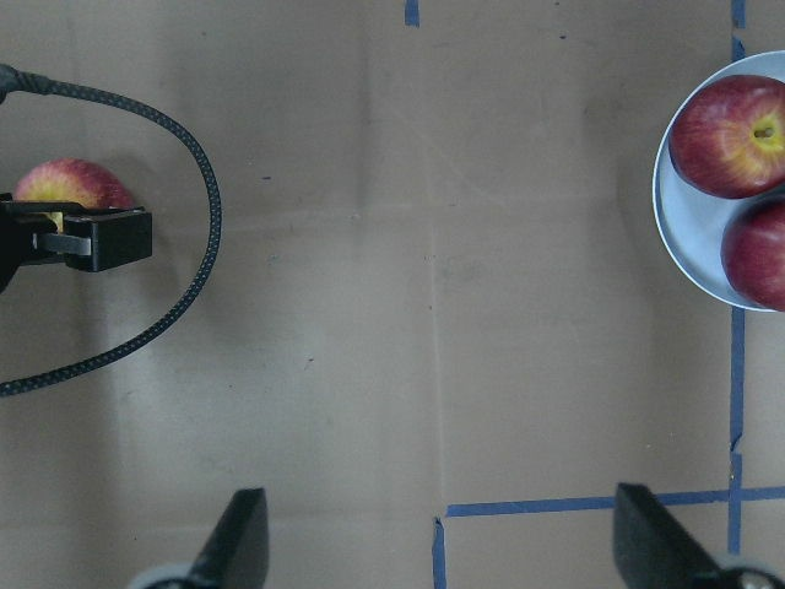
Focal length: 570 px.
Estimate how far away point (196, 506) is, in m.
0.45
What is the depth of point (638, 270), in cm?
43.1
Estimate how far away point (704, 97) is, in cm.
36.3
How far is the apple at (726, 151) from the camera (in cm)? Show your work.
Real span ≈ 7.7 cm
Endpoints: (726, 76), (726, 198)
Span in the image = 198 - 76 = 122 px
Distance from the camera = focal length × real span / span in the image = 570 × 7.7 / 122 = 36.0 cm
